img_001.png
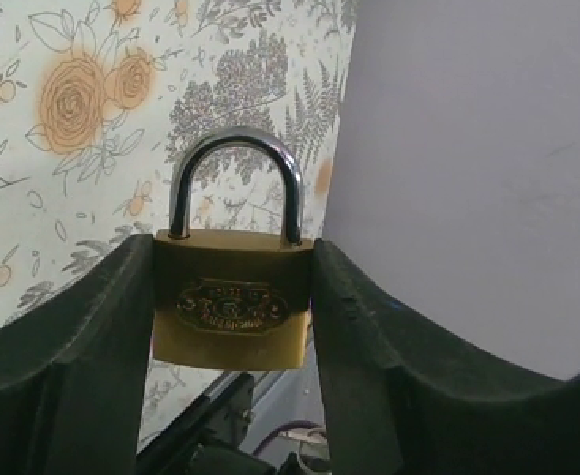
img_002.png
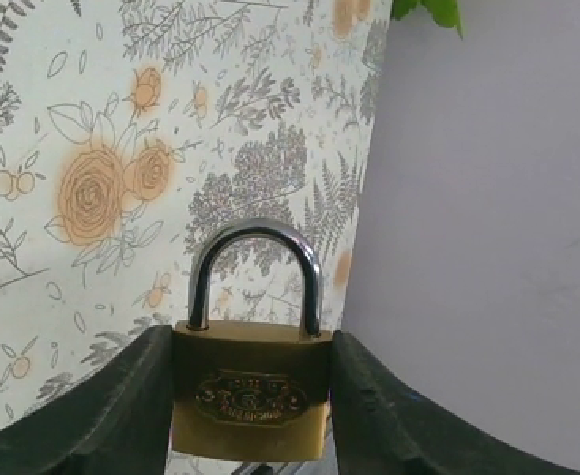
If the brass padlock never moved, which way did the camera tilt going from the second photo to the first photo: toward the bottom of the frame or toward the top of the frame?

Toward the bottom of the frame

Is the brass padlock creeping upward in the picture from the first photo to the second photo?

No

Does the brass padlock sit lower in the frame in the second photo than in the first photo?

Yes

